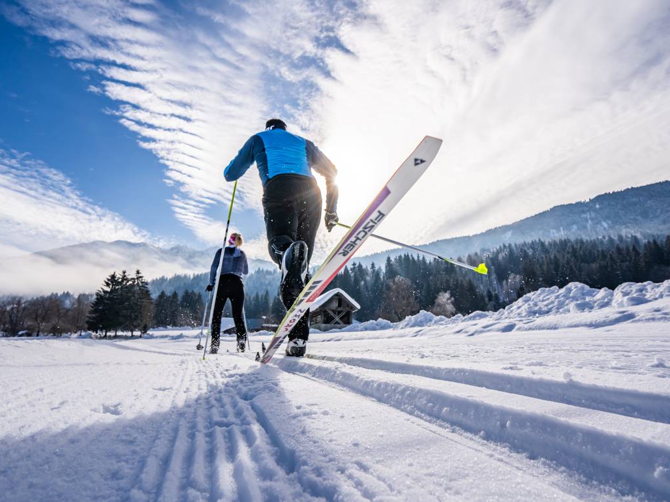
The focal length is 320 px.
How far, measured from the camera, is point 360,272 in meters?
75.6

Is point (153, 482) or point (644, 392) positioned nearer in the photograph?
point (153, 482)

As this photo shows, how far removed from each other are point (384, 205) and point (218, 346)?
4348 mm

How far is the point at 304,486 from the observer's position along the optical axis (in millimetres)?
799

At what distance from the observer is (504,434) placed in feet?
3.57

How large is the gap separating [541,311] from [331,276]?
10.1m

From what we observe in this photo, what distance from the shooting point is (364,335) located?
12019mm

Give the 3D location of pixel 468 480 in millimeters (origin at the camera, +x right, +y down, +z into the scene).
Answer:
(327, 564, 802)

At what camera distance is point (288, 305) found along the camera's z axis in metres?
3.38

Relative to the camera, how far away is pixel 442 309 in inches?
2301

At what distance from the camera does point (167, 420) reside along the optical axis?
1.29 metres

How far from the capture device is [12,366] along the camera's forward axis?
2.17m

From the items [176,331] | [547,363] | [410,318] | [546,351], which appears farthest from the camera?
[176,331]

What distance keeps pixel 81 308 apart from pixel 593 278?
10791 centimetres

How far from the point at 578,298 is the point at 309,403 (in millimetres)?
13180

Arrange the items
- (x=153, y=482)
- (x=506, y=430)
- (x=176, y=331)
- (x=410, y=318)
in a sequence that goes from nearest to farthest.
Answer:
(x=153, y=482) < (x=506, y=430) < (x=410, y=318) < (x=176, y=331)

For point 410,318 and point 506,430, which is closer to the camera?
point 506,430

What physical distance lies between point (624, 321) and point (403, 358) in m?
4.63

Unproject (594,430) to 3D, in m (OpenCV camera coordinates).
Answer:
(0.75, 0.52, 0.96)

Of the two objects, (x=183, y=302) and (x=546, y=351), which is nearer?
(x=546, y=351)

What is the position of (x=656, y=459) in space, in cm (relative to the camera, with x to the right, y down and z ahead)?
(79, 52, 83)

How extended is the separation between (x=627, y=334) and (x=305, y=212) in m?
3.95

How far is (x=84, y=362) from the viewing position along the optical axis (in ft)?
9.37
